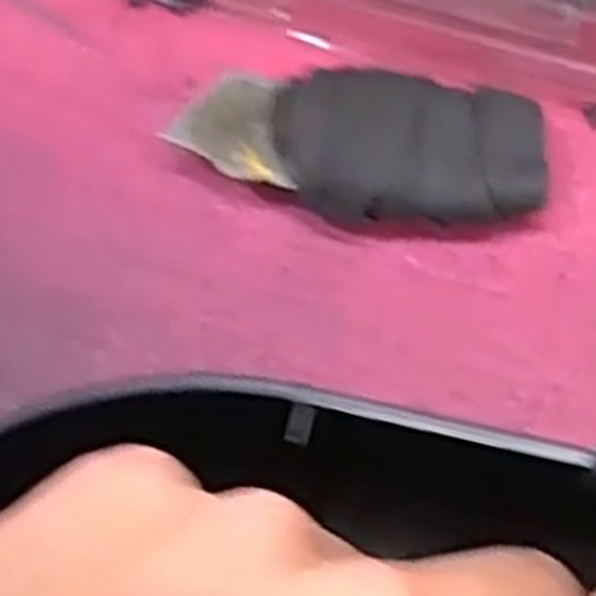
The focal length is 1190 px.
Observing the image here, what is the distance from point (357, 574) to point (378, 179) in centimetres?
9.8

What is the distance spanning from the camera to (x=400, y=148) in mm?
229

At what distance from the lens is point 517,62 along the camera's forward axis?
0.26m

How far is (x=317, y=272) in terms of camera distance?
240mm

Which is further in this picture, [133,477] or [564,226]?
[564,226]

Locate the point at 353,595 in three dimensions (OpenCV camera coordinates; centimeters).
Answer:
(0.7, 3.8, 14.9)

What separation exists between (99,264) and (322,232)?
0.149 ft

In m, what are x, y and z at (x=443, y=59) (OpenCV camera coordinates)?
(0.032, -0.052, 0.262)

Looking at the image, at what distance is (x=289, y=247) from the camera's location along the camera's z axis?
9.56 inches

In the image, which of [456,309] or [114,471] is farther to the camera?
[456,309]

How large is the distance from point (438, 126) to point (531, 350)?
0.155ft

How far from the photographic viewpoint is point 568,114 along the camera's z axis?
0.25 metres

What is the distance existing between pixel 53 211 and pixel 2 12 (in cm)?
5.2

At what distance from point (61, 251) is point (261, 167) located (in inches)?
1.78

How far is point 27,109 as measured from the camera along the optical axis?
0.26 metres

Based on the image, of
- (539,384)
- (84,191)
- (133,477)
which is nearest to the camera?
(133,477)

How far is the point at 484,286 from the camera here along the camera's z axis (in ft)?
0.78

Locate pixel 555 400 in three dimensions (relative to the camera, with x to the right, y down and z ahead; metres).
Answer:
(0.050, 0.020, 0.228)

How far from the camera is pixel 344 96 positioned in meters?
0.23

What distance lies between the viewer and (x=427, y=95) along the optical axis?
235 millimetres

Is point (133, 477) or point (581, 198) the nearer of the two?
point (133, 477)

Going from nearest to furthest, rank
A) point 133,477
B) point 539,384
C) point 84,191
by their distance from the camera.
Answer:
1. point 133,477
2. point 539,384
3. point 84,191
